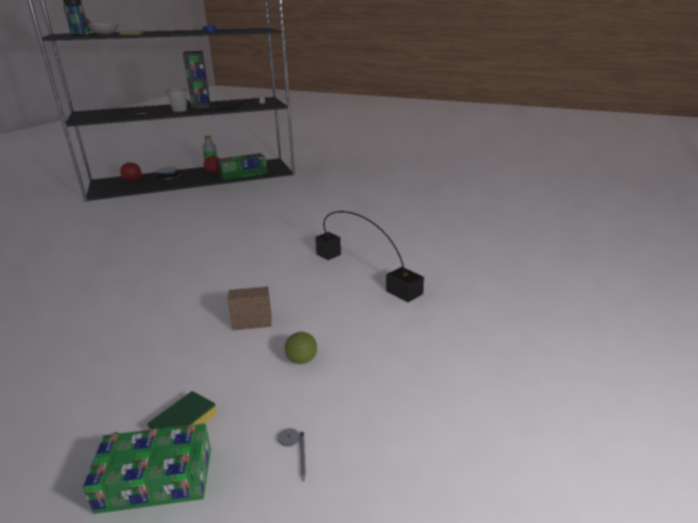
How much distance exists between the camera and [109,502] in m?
0.795

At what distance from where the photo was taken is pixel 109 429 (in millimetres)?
960

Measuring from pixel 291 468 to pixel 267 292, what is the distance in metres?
0.455

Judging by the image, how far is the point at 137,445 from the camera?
0.838m

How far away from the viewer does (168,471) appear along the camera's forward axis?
0.790 meters

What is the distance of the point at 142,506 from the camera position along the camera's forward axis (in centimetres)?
80.8

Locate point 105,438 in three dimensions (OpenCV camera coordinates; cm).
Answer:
(-40.0, 29.2, 85.5)

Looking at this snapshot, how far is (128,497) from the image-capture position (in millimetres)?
795

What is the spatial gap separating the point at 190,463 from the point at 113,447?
0.452 ft

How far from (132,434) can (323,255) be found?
801mm

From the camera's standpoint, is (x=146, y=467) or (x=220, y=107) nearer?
(x=146, y=467)

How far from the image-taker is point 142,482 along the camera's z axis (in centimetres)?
78.4

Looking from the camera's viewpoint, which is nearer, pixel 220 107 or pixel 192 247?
pixel 192 247

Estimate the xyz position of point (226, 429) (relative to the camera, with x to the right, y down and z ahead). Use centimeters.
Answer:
(-22.4, 31.0, 94.9)

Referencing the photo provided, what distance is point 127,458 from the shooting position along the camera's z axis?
2.678ft

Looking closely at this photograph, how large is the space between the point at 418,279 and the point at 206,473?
0.690 meters

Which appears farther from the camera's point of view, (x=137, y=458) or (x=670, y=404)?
(x=670, y=404)
